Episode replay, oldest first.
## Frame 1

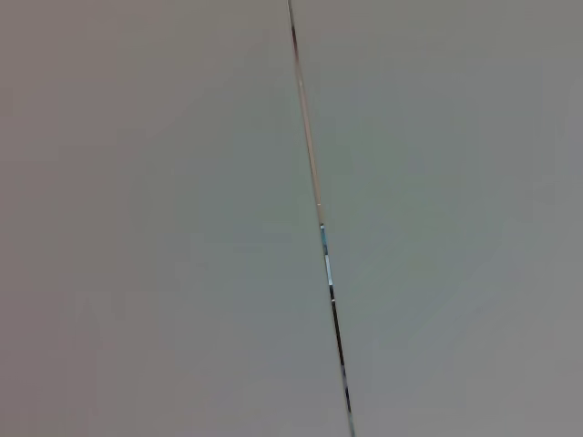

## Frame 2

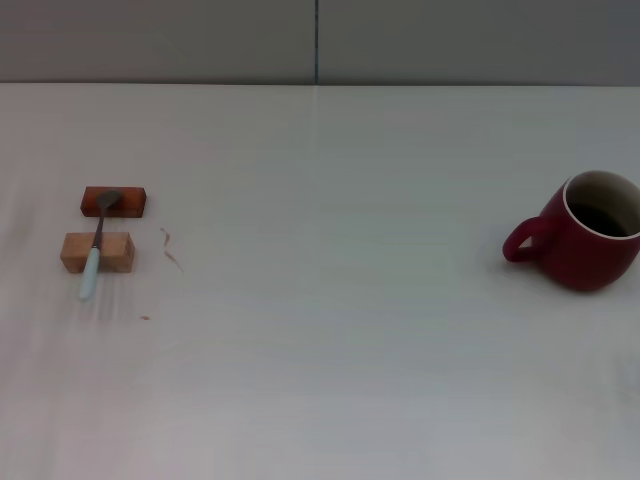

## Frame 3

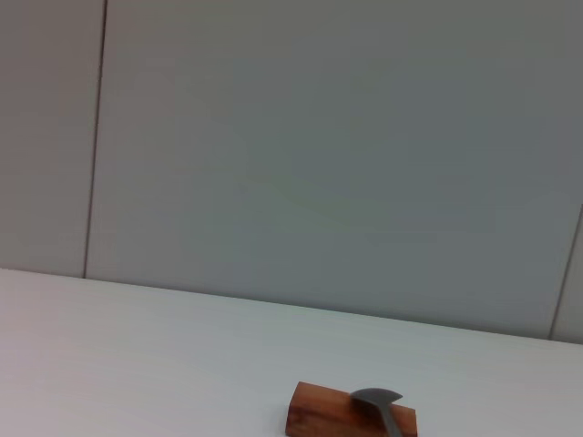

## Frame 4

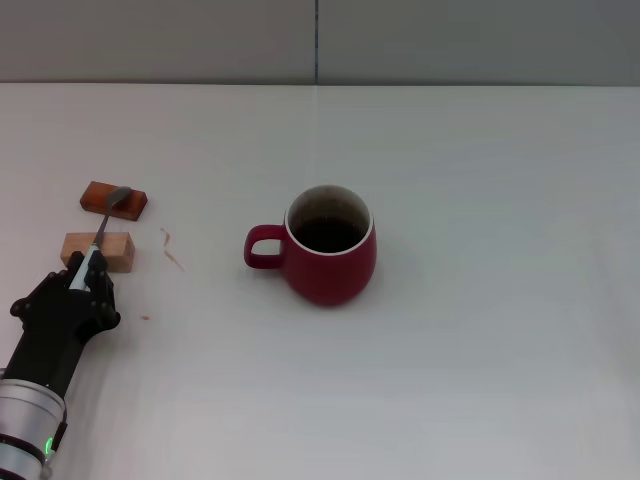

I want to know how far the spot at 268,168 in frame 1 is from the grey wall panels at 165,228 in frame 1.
Just about 7.9 cm.
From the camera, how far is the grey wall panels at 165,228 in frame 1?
About 36.6 cm from the camera.
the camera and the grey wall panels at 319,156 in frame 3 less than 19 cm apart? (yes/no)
No
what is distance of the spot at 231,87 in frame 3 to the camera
42.9 cm from the camera.
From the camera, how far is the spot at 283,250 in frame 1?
The spot at 283,250 in frame 1 sits about 36.1 cm away.
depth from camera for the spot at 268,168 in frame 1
Close to 36.2 cm.
